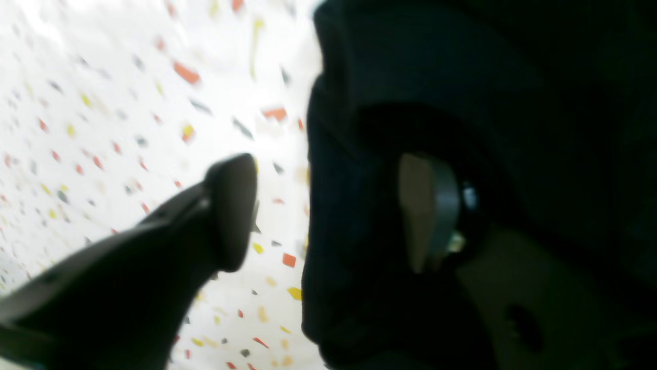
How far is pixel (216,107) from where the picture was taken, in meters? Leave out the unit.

0.155

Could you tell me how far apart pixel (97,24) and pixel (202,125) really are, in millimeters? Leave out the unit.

86

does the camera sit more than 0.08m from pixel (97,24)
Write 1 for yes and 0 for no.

1

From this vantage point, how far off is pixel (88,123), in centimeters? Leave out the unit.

19.2

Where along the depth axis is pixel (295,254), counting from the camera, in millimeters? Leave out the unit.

172

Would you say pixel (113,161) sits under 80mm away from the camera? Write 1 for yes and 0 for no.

0

